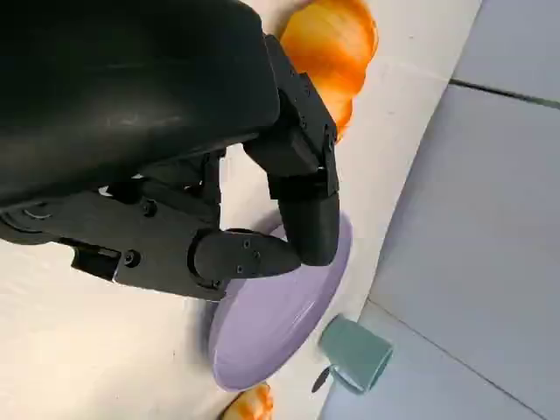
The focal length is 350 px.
1. Say the depth of the plate seen at (272, 325). (Unit: centimetres)
37.3 centimetres.
2. Say the depth of the spot at pixel (496, 220). (Unit: centimetres)
47.0 centimetres.
3. Say the depth of the spot at pixel (115, 316). (Unit: centimetres)
21.7 centimetres.
4. Say the depth of the spot at pixel (57, 313). (Unit: centimetres)
18.5 centimetres.
5. Say the depth of the spot at pixel (484, 299). (Unit: centimetres)
50.0 centimetres.
6. Say the depth of the roll seen at (332, 52). (Unit: centimetres)
20.3 centimetres.
